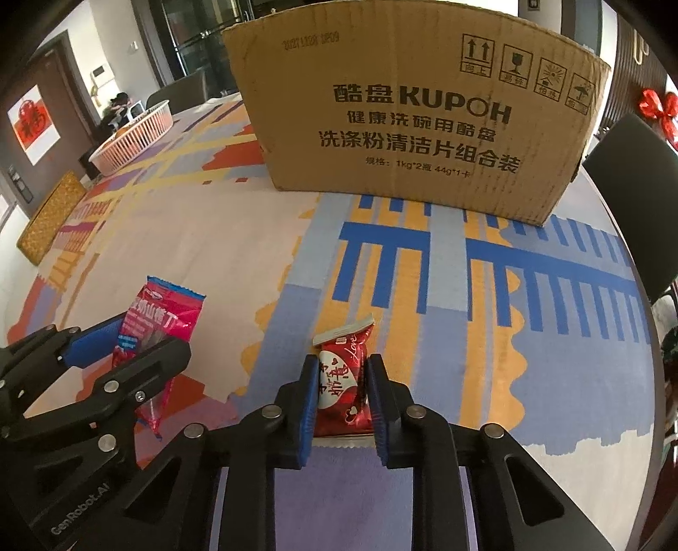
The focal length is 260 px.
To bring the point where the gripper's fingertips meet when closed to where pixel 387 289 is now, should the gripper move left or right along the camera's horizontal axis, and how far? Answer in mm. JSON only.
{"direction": "right", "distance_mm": 25}

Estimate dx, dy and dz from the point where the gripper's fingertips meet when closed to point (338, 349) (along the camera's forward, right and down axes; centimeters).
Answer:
(-1.2, -0.3, -1.0)

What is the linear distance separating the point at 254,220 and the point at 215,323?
0.09 meters

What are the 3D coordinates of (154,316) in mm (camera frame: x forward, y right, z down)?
(106, -95, 12)

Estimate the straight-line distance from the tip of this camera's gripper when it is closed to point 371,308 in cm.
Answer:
3.6

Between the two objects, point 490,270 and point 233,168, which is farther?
point 233,168

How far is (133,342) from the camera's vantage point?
104mm

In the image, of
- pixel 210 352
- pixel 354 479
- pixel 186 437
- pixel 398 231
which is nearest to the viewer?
pixel 186 437

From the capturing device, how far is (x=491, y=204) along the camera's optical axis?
0.16 metres

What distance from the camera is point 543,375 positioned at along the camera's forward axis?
11.2 cm

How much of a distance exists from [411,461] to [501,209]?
18.1 centimetres

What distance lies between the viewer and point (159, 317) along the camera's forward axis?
10.5 centimetres

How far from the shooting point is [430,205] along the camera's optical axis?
18.5 centimetres

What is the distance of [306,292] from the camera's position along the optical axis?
158mm

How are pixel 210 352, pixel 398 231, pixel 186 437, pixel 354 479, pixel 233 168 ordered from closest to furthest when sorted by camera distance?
pixel 186 437, pixel 354 479, pixel 210 352, pixel 398 231, pixel 233 168

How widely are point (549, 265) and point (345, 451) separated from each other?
18.3cm

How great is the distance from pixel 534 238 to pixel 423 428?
17.6 centimetres

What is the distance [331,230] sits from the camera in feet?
0.60

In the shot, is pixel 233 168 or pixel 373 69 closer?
pixel 373 69

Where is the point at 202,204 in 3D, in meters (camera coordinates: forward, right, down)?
(0.226, -0.142, -0.089)

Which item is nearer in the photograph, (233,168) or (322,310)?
(322,310)

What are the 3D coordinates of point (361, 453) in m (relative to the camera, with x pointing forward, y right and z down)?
(0.108, 0.009, 0.077)

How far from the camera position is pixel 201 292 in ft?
0.55

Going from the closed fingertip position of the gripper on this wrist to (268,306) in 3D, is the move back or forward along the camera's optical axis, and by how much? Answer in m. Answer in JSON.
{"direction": "forward", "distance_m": 0.027}

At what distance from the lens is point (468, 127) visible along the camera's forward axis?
0.386 ft

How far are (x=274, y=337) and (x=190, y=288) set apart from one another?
0.276 feet

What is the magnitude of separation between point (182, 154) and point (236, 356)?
0.37 m
